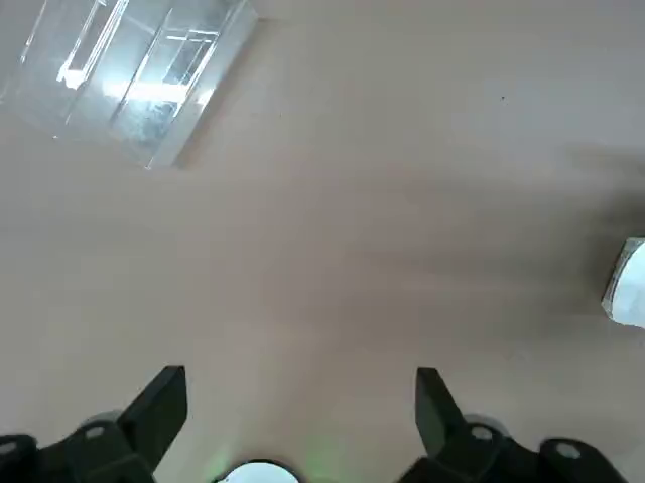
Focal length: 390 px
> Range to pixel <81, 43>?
About 19 inches
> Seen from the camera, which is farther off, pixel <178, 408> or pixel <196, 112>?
Pixel <196, 112>
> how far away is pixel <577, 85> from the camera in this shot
About 20 inches
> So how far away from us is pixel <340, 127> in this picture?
About 21 inches
